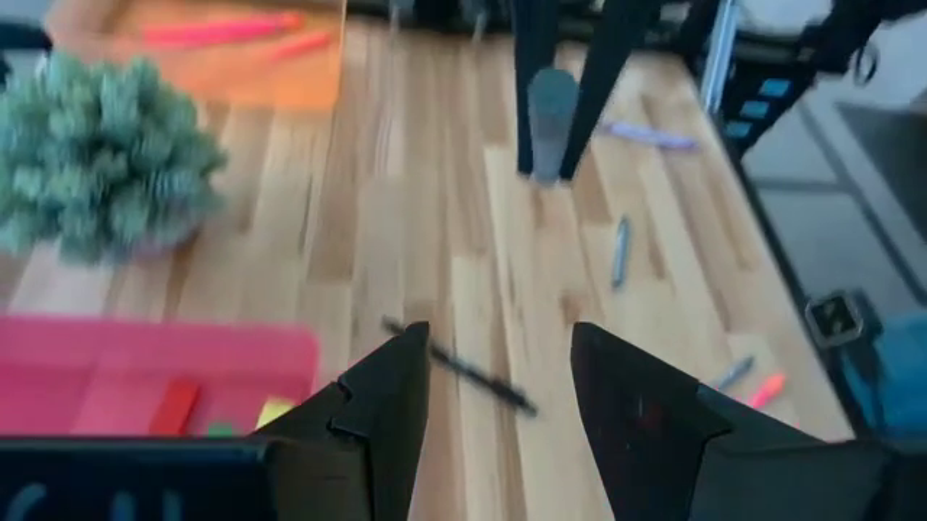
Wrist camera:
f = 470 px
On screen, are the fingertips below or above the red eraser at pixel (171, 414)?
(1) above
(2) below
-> (1)
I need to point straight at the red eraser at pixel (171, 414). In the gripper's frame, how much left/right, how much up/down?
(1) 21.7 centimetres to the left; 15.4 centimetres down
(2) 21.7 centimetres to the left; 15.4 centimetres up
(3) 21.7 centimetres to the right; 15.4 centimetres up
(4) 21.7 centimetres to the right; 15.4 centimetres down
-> (1)
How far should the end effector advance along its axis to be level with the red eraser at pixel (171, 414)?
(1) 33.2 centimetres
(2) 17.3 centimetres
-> (2)
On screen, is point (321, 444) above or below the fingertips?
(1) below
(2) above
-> (1)
